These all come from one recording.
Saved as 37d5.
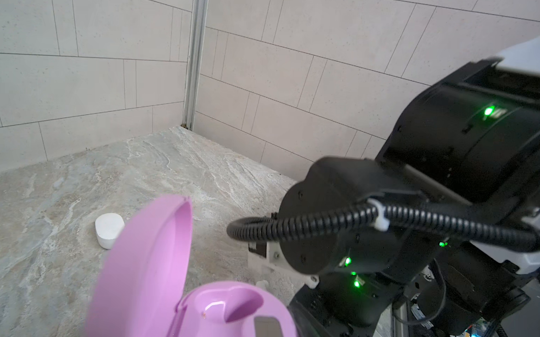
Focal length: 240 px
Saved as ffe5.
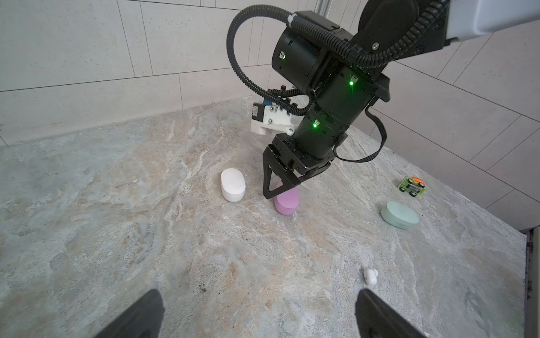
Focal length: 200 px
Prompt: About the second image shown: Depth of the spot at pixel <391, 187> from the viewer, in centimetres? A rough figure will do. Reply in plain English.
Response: Close to 45 cm.

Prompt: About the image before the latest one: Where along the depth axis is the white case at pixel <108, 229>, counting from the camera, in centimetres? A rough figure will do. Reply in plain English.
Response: Somewhere near 33 cm.

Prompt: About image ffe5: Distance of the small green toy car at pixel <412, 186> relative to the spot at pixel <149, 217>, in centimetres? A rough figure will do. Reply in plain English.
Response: Straight line: 51 cm.

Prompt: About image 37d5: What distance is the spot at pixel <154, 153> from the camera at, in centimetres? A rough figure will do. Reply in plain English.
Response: 62 cm, roughly.

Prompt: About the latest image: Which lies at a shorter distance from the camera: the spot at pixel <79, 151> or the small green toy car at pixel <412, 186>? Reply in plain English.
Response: The spot at pixel <79, 151> is closest.

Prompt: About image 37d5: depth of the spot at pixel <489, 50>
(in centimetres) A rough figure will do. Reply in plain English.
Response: 54 cm.

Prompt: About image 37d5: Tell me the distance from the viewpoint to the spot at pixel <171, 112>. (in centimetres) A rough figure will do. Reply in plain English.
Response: Somewhere near 81 cm.

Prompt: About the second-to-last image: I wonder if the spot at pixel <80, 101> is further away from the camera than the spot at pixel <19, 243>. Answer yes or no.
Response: yes

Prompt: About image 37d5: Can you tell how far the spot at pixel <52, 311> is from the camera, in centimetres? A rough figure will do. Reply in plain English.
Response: 23 cm from the camera.

